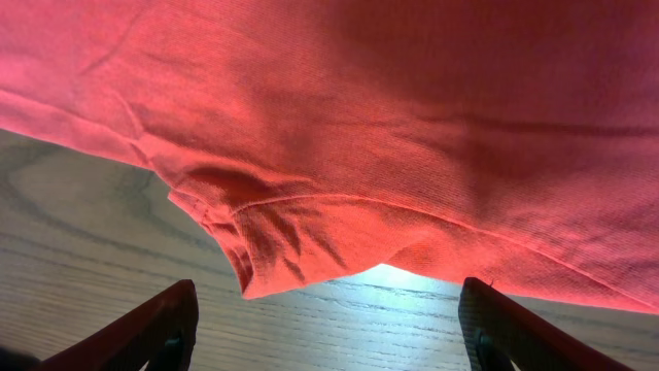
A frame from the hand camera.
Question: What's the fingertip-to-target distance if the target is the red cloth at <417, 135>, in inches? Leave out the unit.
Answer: 2.6

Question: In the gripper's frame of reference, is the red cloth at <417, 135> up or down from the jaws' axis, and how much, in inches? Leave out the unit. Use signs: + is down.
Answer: -1.5

